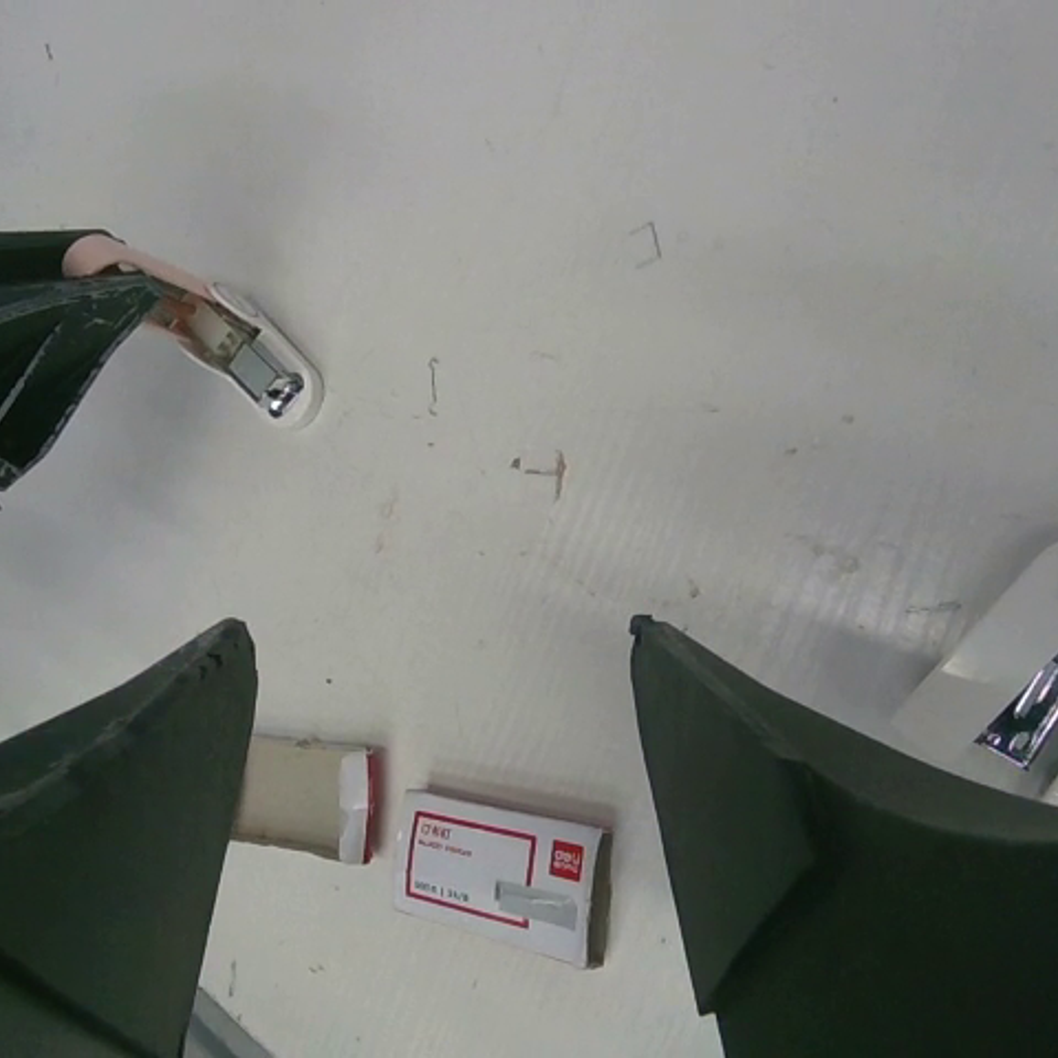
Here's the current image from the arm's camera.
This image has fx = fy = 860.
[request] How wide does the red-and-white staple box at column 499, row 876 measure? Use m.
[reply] 0.037
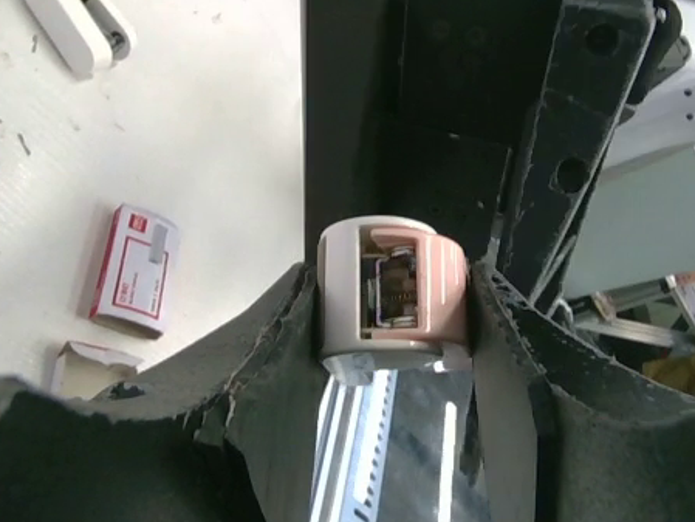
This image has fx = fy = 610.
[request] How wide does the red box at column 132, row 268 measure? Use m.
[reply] 0.033
